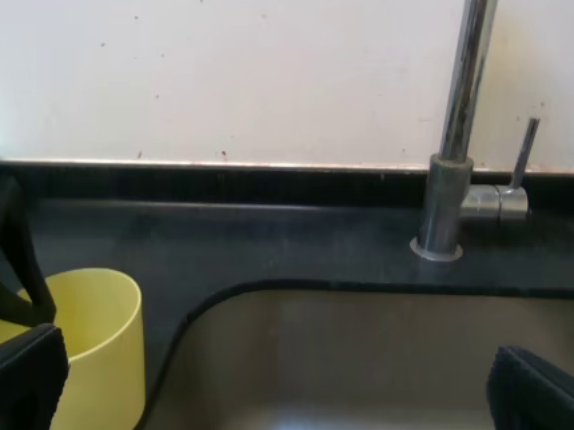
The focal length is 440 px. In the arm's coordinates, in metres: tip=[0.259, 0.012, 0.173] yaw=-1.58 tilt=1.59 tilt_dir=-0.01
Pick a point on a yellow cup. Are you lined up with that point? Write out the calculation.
Yellow cup: pixel (96, 293)
Spot straight below the gripper: below the picture
Offset right in the picture ≈ -0.122 m
Offset up in the picture ≈ 0.149 m
Picture right, in the arm's axes = (cos(yaw), sin(yaw)) = (cos(-1.58), sin(-1.58)) = (-0.009, -1.000)
Picture up, in the arm's axes = (-sin(yaw), cos(yaw)) = (1.000, -0.009)
Move = offset right · picture right + offset up · picture up = -0.122 · (-0.009, -1.000) + 0.149 · (1.000, -0.009) = (0.150, 0.121) m
New position = tip + move = (0.259, 0.012) + (0.150, 0.121) = (0.409, 0.133) m
Distance to move = √(0.150² + 0.121²) = 0.193 m
Lined up (within 0.02 m)? 0.193 ≥ 0.02, so no
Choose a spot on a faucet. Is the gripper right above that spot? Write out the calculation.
Faucet: pixel (458, 200)
Spot straight below the gripper: below the picture
Offset right in the picture ≈ 0.166 m
Offset up in the picture ≈ 0.314 m
Picture right, in the arm's axes = (cos(yaw), sin(yaw)) = (cos(-1.58), sin(-1.58)) = (-0.009, -1.000)
Picture up, in the arm's axes = (-sin(yaw), cos(yaw)) = (1.000, -0.009)
Move = offset right · picture right + offset up · picture up = 0.166 · (-0.009, -1.000) + 0.314 · (1.000, -0.009) = (0.313, -0.169) m
New position = tip + move = (0.259, 0.012) + (0.313, -0.169) = (0.572, -0.157) m
Distance to move = √(0.313² + (-0.169)²) = 0.356 m
Lined up (within 0.02 m)? 0.356 ≥ 0.02, so no
